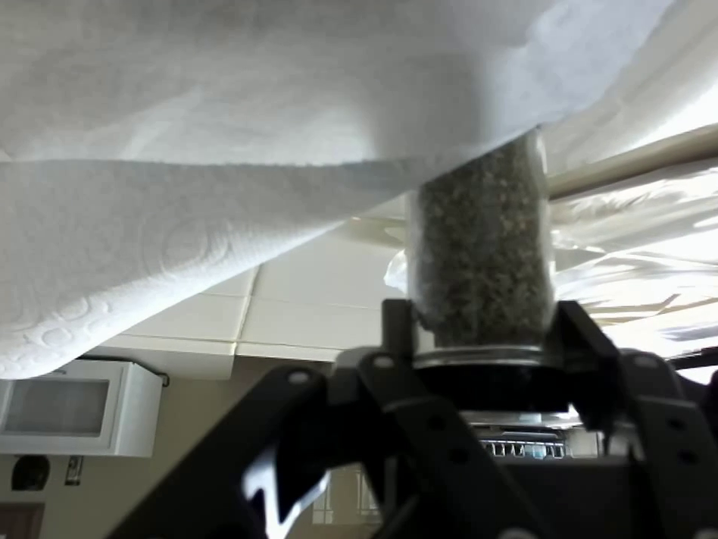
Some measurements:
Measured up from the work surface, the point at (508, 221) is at 44 mm.
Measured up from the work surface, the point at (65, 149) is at 16 mm.
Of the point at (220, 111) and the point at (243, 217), the point at (243, 217) is higher.
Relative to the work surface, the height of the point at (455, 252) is 52 mm.
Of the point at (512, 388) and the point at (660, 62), the point at (512, 388) is higher.
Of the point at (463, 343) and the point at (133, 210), the point at (133, 210) is lower.
